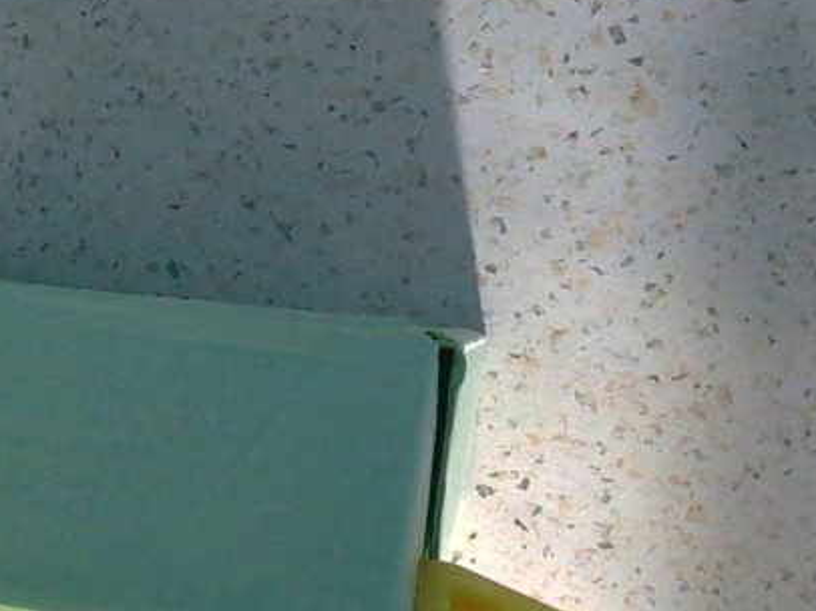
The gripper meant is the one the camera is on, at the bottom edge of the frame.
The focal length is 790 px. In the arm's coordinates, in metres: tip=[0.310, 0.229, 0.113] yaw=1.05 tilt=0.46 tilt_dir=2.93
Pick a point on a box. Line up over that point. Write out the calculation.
Box: pixel (189, 469)
Going straight down, the gripper lands at: (472, 446)
Gap right in the image ≈ -0.021 m
Gap up in the image ≈ 0.019 m (measured parallel to the ground, though from here the point appears below the landing spot)
Image right, in the arm's axes = (cos(yaw), sin(yaw)) = (cos(1.05), sin(1.05)) = (0.498, 0.867)
Image up, in the arm's axes = (-sin(yaw), cos(yaw)) = (-0.867, 0.498)
Move = gap right × image right + gap up × image up = -0.021 × (0.498, 0.867) + 0.019 × (-0.867, 0.498) = (-0.027, -0.009) m
New position = tip + move = (0.310, 0.229) + (-0.027, -0.009) = (0.283, 0.220) m
Distance to move = √((-0.027)² + (-0.009)²) = 0.028 m
Lined up already (within 0.02 m)? 0.028 ≥ 0.02, so no
